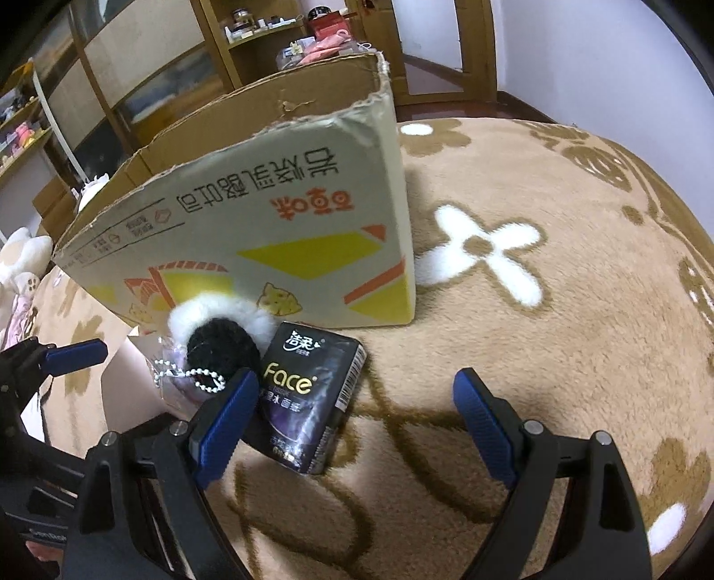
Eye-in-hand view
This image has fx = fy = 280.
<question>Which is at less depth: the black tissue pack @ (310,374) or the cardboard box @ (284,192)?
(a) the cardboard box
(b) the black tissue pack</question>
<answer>a</answer>
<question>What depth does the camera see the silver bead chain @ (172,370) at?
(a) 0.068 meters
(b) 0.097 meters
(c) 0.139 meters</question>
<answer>b</answer>
